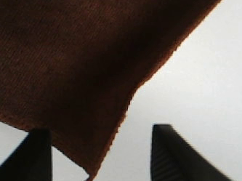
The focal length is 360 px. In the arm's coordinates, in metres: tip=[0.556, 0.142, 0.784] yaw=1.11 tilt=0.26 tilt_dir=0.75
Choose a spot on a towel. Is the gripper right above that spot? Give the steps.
Towel: at (26, 9)
Spot straight below the gripper: (68, 79)
Offset right in the image ≈ -0.017 m
Offset up in the image ≈ 0.035 m
Image right, in the arm's axes = (cos(yaw), sin(yaw)) = (cos(1.11), sin(1.11)) = (0.445, 0.896)
Image up, in the arm's axes = (-sin(yaw), cos(yaw)) = (-0.896, 0.445)
Move = offset right × image right + offset up × image up = -0.017 × (0.445, 0.896) + 0.035 × (-0.896, 0.445) = (-0.039, 0.000) m
Goal = tip + move = (0.556, 0.142) + (-0.039, 0.000) = (0.517, 0.142) m
Distance to move = √((-0.039)² + 0.000²) = 0.039 m
Lined up (within 0.02 m)? 0.039 ≥ 0.02, so no
